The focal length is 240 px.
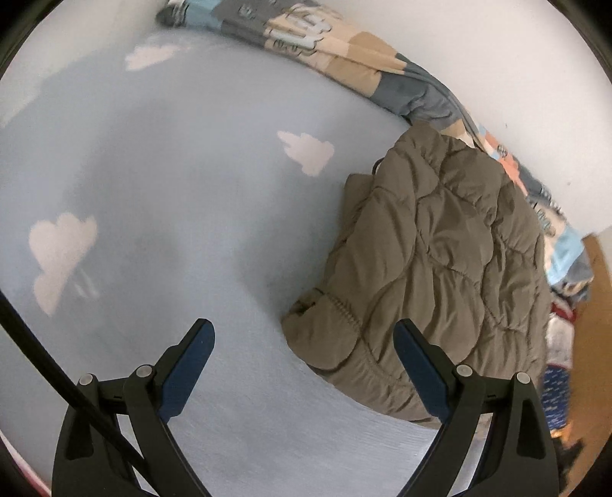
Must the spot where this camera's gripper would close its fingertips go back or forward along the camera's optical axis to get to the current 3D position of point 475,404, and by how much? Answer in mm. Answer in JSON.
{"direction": "back", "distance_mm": 84}

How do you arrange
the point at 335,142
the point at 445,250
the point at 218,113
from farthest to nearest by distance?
the point at 335,142 → the point at 218,113 → the point at 445,250

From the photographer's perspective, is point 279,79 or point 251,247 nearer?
point 251,247

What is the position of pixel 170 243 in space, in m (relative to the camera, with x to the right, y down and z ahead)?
(-0.110, -0.011, 0.173)

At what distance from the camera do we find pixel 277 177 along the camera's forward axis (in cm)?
24.3

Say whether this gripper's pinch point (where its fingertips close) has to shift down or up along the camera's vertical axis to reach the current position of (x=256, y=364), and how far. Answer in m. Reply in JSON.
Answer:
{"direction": "down", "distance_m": 0.047}

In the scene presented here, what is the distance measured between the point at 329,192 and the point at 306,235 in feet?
0.229

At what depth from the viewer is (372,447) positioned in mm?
165

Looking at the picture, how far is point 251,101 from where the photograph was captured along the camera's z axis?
11.14 inches

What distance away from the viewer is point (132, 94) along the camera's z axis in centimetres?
20.7

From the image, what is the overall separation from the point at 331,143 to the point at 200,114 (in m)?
0.184

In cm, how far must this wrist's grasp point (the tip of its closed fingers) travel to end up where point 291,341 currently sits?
3.4

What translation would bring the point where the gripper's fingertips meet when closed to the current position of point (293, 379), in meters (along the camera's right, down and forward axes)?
(-0.009, 0.063, 0.038)

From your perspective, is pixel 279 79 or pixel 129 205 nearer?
pixel 129 205

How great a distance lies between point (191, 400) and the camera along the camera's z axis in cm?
13.4

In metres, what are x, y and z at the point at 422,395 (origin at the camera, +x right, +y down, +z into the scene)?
(0.046, 0.055, 0.073)

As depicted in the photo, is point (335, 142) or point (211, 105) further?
point (335, 142)

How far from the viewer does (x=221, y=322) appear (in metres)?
0.167

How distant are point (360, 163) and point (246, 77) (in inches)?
9.74

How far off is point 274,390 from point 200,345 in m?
0.095

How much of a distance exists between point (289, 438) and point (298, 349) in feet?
0.274

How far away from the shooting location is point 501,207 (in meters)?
0.202

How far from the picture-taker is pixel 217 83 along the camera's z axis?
0.275 metres

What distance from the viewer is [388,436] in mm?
175

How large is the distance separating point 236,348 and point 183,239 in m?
0.098

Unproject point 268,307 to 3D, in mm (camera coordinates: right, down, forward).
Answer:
(-29, 41, 187)

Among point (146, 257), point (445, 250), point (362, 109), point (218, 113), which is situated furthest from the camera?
point (362, 109)
